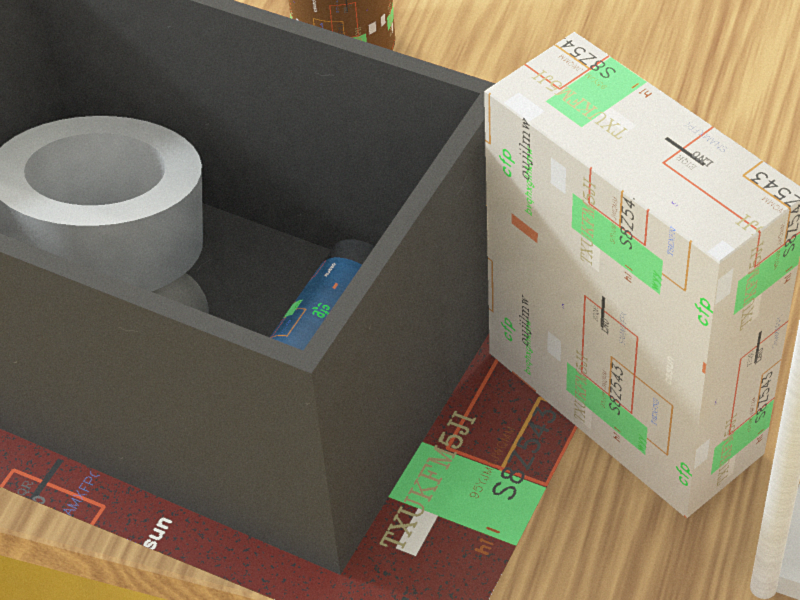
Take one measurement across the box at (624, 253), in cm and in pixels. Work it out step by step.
Physical size ≈ 19.2 cm
Edge pixels: (485, 136), (776, 380)
Size in the image = √((776 − 485)² + (380 − 136)²) = 380 px
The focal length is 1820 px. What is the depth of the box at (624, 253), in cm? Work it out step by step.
Depth = focal length × physical size ÷ size in the image = 1820 × 19.2 ÷ 380 = 92.0 cm
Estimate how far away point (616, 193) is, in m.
0.82
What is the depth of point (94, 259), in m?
0.96
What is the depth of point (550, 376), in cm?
97.8
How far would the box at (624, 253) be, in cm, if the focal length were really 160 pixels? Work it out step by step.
Depth = focal length × physical size ÷ size in the image = 160 × 19.2 ÷ 380 = 8.1 cm
